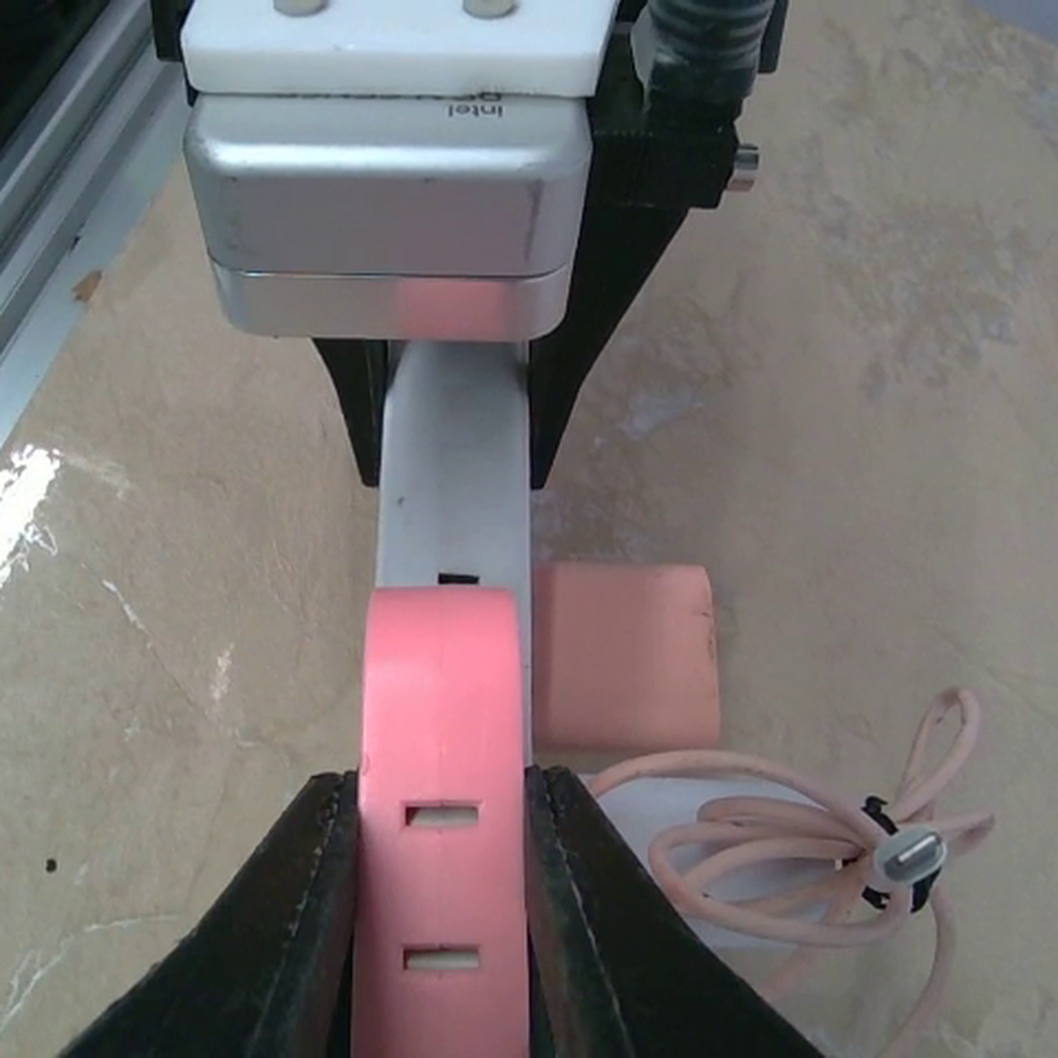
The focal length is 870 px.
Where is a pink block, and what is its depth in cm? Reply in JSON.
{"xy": [439, 935], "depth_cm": 8.3}
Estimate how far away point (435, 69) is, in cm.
8.5
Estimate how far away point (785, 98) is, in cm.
38.6
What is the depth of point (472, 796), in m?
0.09
